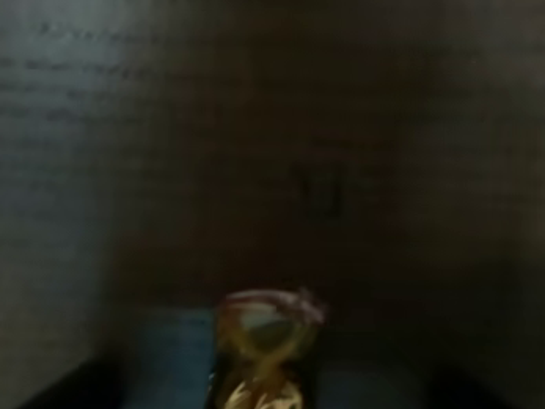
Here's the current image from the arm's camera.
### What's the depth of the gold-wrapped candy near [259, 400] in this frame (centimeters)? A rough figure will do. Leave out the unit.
9

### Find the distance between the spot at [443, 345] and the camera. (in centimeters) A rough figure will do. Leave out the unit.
9

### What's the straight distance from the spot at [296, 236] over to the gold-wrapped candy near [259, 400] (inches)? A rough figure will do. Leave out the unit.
1

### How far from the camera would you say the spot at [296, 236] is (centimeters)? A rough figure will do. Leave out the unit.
9

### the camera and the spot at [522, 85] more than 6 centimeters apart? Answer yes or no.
yes

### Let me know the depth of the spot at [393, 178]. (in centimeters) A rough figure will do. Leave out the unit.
8

